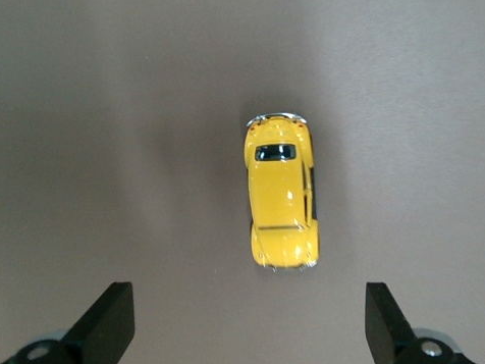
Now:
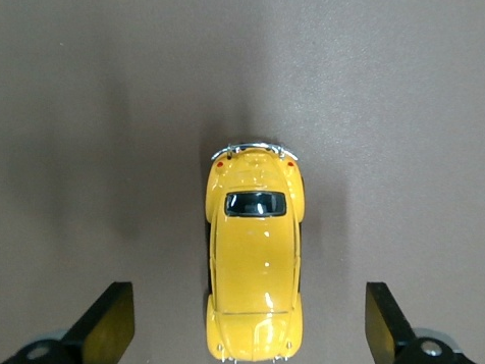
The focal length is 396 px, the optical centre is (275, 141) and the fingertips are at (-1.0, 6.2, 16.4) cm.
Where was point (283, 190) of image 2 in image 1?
[295, 143]
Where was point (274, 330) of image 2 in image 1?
[296, 242]
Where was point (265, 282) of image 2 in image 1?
[285, 206]
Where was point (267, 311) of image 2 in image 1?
[288, 226]
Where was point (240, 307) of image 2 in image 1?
[269, 223]
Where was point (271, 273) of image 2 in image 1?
[289, 199]
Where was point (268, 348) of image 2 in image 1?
[294, 256]
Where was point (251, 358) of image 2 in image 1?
[283, 264]
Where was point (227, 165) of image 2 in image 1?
[257, 129]
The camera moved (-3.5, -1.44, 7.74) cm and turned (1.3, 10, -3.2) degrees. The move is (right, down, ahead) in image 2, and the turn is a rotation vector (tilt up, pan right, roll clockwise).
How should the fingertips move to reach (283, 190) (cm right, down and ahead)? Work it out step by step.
In image 1: (295, 143)
Lens distortion: small
Corrected for the turn = (295, 143) rotated by (-1.3, -10, 3.2) degrees = (225, 151)
Parallax in x = 225 - 283 = -58 px
Pixels from centre = 225 - 275 = -50 px
Depth = (focal length * move right - pixels from centre * move ahead) / parallax = (396 * (-3.5) - (-50) * 7.74) / (-58) = (-1386 - (-387)) / (-58) = -999 / (-58) = 17.2 cm
Right of the camera = (x - centre x) * depth / focal length = (283 - 275) * 17.2 / 396 = 0.3 cm
Down from the camera = (y - centre y) * depth / focal length = (190 - 141) * 17.2 / 396 = 2.1 cm
Offset = (right, down, depth) - fingertips = (0.3, 2.1, 17.2) - (-1.0, 6.2, 16.4) = (1.3, -4.1, 0.8) cm
Between the fingers? no
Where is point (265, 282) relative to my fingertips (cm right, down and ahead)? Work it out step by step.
In image 1: (285, 206)
Lens distortion: small
Corrected for the turn = (285, 206) rotated by (-1.3, -10, 3.2) degrees = (211, 215)
Parallax in y = 215 - 282 = -67 px
Pixels from centre = 215 - 141 = 74 px
Depth = (focal length * move down - pixels from centre * move ahead) / parallax = (396 * (-1.44) - 74 * 7.74) / (-67) = (-570.24 - 572.76) / (-67) = -1143 / (-67) = 17.1 cm
Right of the camera = (x - centre x) * depth / focal length = (265 - 275) * 17.1 / 396 = -0.4 cm
Down from the camera = (y - centre y) * depth / focal length = (282 - 141) * 17.1 / 396 = 6.1 cm
Offset = (right, down, depth) - fingertips = (-0.4, 6.1, 17.1) - (-1.0, 6.2, 16.4) = (0.6, -0.1, 0.7) cm
Between the fingers? maybe
